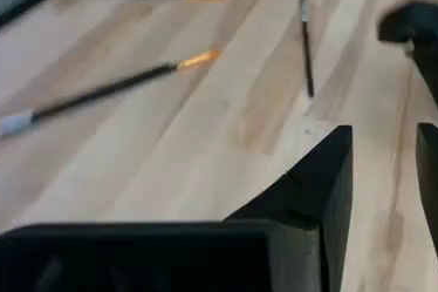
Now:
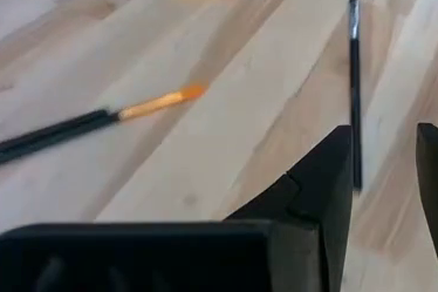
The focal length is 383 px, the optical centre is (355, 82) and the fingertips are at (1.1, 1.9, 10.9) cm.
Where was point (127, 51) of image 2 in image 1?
[168, 34]
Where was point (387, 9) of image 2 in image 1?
[323, 6]
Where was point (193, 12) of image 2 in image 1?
[203, 10]
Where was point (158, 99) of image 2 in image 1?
[198, 56]
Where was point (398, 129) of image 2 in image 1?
[334, 68]
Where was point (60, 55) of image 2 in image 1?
[128, 38]
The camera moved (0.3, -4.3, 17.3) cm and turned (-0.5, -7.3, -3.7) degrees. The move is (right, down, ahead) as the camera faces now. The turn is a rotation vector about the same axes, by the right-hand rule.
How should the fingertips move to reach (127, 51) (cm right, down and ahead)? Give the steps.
Match in image 1: (168, 34)
Lens distortion: small
Corrected for the turn = (168, 34) rotated by (0.5, 7.3, 3.7) degrees = (228, 23)
Parallax in x = 228 − 127 = 101 px
Pixels from centre = 228 − 355 = -127 px
Depth = (focal length × move right − pixels from centre × move ahead) / parallax = (383 × 0.3 − (-127) × 17.3) / 101 = (114.9 − (-2197.1)) / 101 = 2312 / 101 = 22.9 cm
Right of the camera ≈ -13.8 cm
Down from the camera ≈ -1.9 cm
From the fingertips = (right, down, depth) − fingertips = (-13.8, -1.9, 22.9) − (1.1, 1.9, 10.9) = (-14.9, -3.8, 12.0) cm
Between the fingers? no
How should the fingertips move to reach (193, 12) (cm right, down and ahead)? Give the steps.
Match in image 1: (203, 10)
Lens distortion: small
Corrected for the turn = (203, 10) rotated by (0.5, 7.3, 3.7) degrees = (262, 2)
Parallax in x = 262 − 193 = 69 px
Pixels from centre = 262 − 355 = -93 px
Depth = (focal length × move right − pixels from centre × move ahead) / parallax = (383 × 0.3 − (-93) × 17.3) / 69 = (114.9 − (-1608.9)) / 69 = 1723.8 / 69 = 25.0 cm
Right of the camera = (x − centre x) × depth / focal length = (193 − 355) × 25.0 / 383 = -10.6 cm
Down from the camera = (y − centre y) × depth / focal length = (12 − 82) × 25.0 / 383 = -4.6 cm
From the fingertips = (right, down, depth) − fingertips = (-10.6, -4.6, 25.0) − (1.1, 1.9, 10.9) = (-11.7, -6.5, 14.1) cm
Between the fingers? no
